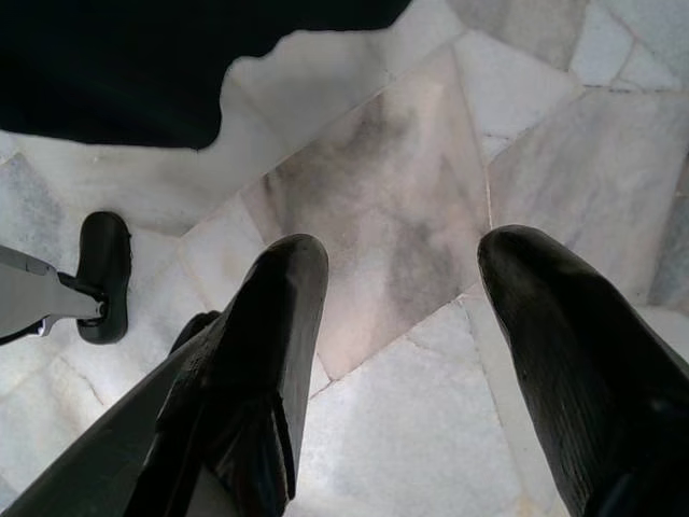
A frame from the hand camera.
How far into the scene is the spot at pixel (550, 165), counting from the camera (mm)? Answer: It's about 645 mm away.
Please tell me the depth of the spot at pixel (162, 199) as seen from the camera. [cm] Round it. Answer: I'd say 63 cm.
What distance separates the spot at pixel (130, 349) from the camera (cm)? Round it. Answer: Its depth is about 65 cm.
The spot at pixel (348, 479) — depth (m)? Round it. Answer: Looks like 0.68 m.
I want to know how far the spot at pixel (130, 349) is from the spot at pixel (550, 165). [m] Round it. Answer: They're about 0.68 m apart.
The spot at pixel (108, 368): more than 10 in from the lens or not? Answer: Yes
